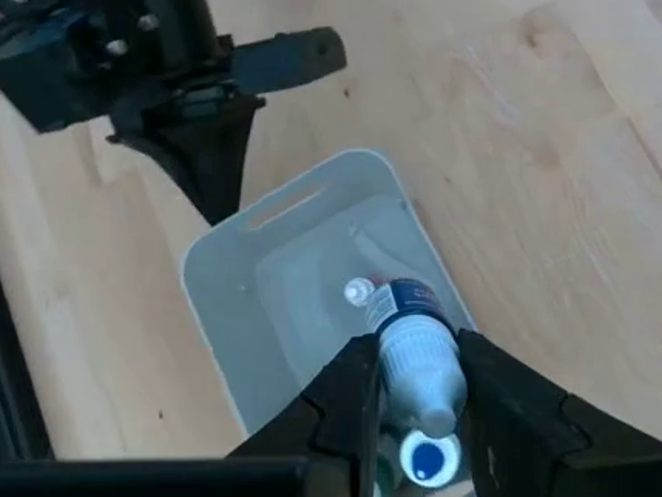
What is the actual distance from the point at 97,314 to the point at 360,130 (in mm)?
256

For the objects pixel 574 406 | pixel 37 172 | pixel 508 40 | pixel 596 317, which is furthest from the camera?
pixel 37 172

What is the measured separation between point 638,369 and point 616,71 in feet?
0.620

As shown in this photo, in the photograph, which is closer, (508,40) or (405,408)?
(405,408)

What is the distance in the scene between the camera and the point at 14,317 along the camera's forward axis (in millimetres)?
440

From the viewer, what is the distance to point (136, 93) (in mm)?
247

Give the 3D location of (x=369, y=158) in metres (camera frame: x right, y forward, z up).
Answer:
(0.026, 0.330, 0.059)

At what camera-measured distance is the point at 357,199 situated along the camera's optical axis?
354mm

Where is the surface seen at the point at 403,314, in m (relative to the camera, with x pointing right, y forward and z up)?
(0.015, 0.101, -0.013)

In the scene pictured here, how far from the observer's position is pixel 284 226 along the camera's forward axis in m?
0.361

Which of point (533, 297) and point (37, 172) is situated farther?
point (37, 172)

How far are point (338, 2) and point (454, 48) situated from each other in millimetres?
96

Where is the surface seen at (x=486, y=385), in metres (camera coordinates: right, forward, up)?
(0.025, 0.079, -0.022)

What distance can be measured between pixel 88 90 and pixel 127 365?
0.249m

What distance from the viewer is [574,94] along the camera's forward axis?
0.317 metres

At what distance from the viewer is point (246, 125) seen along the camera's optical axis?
0.926 ft

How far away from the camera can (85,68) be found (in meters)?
0.207

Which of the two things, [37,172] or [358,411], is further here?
[37,172]

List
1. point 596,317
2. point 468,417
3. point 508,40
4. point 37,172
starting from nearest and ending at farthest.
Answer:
1. point 468,417
2. point 596,317
3. point 508,40
4. point 37,172

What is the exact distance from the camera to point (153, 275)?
0.402m

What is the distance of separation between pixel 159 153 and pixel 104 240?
0.585 ft

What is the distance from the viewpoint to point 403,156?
1.144 feet
